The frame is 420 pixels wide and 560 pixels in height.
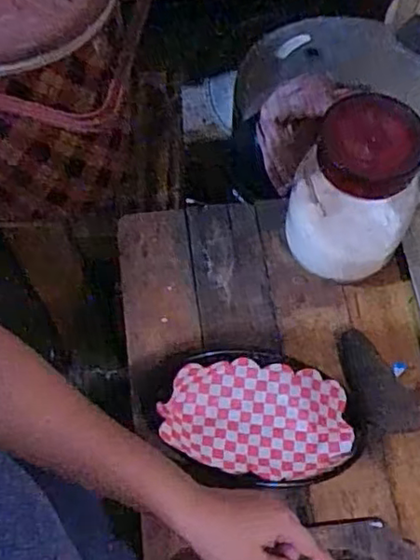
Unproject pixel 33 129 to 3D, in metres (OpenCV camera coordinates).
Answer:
(-0.210, -0.178, 0.789)

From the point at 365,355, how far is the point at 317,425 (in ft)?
0.307

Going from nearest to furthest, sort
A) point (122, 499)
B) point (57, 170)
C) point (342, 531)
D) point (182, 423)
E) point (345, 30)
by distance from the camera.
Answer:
1. point (122, 499)
2. point (342, 531)
3. point (182, 423)
4. point (57, 170)
5. point (345, 30)

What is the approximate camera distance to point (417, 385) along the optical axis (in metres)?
0.686

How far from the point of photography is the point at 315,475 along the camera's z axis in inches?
23.91

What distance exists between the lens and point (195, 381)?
657mm

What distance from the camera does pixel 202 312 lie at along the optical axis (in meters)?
0.731

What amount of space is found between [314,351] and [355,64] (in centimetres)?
52.3

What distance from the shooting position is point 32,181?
2.883 feet

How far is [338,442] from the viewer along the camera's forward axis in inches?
25.10

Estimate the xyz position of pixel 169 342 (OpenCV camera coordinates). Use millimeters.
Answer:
(-44, 72, 711)

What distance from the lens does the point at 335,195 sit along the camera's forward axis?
0.695 metres

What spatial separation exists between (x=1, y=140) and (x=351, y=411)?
0.533 metres

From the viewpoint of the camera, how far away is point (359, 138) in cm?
59.6

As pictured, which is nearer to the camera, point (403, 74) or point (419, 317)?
point (419, 317)

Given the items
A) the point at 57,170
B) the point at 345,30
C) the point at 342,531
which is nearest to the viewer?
the point at 342,531

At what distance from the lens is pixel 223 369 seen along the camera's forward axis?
66.5cm

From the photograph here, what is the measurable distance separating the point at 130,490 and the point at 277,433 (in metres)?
0.217

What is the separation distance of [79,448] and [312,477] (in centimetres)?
24.3

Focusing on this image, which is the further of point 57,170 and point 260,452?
point 57,170

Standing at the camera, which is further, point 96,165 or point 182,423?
point 96,165

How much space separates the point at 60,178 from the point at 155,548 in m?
0.508

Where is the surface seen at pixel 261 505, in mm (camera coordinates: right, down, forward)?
(42, 184, 500)
